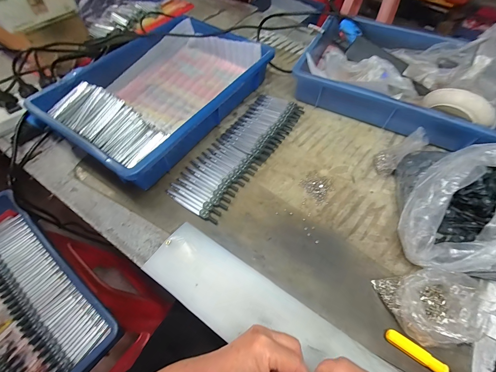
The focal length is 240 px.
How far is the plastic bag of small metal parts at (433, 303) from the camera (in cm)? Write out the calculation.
Edge pixels: (372, 287), (495, 287)
Actual size ≈ 16.4 cm
Size in pixels = 495 - 372 = 123 px
Distance = focal length · actual size / size in pixels = 240 · 16.4 / 123 = 32.0 cm
